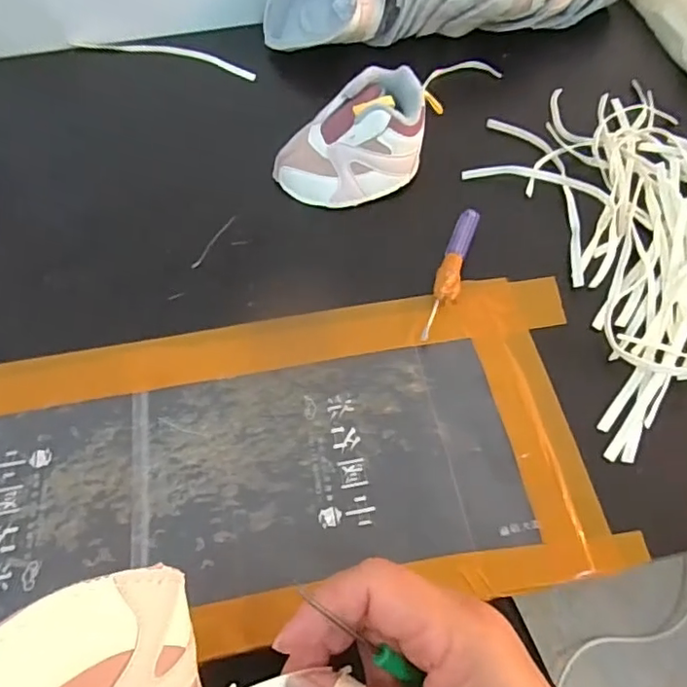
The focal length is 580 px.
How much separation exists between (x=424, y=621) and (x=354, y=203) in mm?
342

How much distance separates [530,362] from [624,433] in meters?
0.072

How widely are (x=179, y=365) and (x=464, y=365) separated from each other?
0.195 m

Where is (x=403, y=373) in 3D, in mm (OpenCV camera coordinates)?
(40, 20, 387)

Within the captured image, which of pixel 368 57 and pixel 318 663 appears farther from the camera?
pixel 368 57

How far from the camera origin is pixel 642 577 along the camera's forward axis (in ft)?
3.451

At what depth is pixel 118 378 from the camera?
0.391 meters

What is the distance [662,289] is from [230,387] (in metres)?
0.316

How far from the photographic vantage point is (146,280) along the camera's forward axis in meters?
0.461

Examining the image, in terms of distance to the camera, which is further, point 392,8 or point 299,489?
point 392,8

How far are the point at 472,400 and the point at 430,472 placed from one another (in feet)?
0.191

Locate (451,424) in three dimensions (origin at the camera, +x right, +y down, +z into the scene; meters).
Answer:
(0.069, 0.052, 0.369)

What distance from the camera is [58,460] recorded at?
1.196 feet

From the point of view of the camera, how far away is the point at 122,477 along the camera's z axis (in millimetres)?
357

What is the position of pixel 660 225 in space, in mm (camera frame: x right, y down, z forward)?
(242, -90, 439)

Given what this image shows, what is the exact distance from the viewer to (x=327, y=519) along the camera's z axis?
34.0 centimetres

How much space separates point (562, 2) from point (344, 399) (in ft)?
1.529

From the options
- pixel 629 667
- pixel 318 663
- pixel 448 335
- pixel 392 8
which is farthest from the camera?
pixel 629 667

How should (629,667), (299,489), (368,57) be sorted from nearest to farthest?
(299,489) → (368,57) → (629,667)

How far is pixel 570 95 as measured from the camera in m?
0.538

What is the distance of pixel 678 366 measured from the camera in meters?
0.377

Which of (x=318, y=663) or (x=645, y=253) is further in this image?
(x=645, y=253)

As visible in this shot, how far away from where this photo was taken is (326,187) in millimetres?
468
